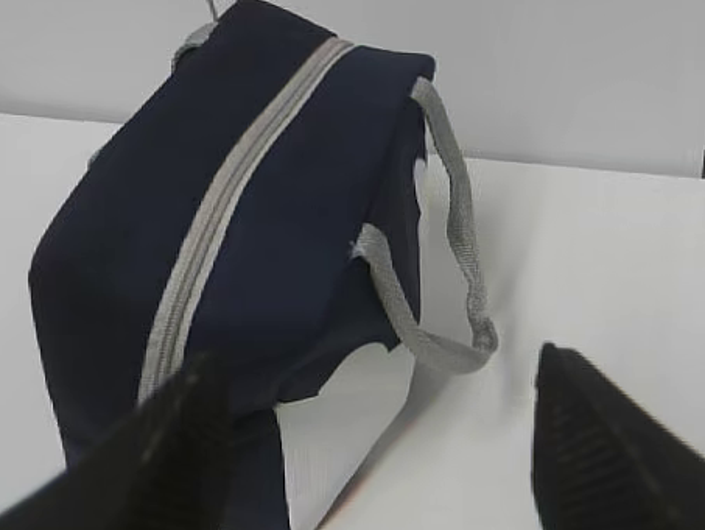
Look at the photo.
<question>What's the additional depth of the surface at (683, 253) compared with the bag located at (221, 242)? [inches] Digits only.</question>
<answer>8.0</answer>
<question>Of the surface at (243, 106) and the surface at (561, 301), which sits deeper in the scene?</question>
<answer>surface at (561, 301)</answer>
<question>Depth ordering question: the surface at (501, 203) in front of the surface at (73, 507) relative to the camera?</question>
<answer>no</answer>
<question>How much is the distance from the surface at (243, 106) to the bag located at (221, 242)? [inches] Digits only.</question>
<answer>3.1</answer>
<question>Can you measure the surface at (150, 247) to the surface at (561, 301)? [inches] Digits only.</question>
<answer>11.6</answer>
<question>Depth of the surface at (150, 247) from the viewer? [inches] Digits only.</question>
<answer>12.4</answer>
